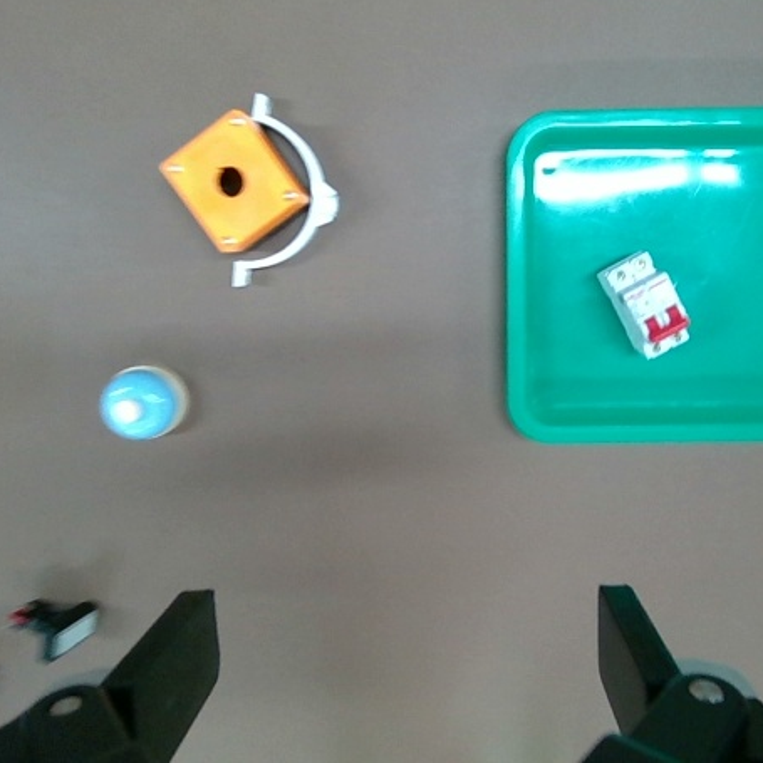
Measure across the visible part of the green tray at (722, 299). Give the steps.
Actual size ≈ 26.1 cm
Opposite edges: (720, 110), (725, 440)
Size in the image = √((725 - 720)² + (440 - 110)²) = 330 px
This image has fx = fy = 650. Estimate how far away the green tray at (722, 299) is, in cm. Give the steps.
Distance from the camera = focal length × actual size / size in the image = 650 × 26.1 / 330 = 51.4 cm
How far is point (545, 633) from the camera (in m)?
0.598
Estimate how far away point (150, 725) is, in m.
0.116
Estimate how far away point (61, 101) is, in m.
0.518
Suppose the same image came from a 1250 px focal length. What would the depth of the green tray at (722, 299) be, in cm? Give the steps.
Distance from the camera = focal length × actual size / size in the image = 1250 × 26.1 / 330 = 98.9 cm
